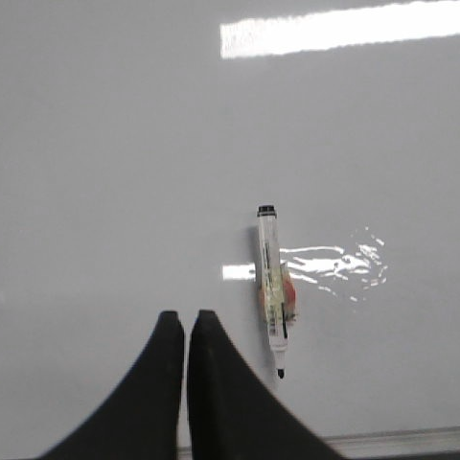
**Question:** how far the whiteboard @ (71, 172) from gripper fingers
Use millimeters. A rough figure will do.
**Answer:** ~325 mm

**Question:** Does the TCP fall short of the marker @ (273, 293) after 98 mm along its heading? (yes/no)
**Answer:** Yes

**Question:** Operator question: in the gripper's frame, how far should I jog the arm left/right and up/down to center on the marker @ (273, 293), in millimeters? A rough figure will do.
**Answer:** Right: 72 mm, then down: 121 mm

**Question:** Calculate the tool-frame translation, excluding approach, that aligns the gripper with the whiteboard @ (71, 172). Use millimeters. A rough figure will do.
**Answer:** Left: 98 mm, then down: 43 mm

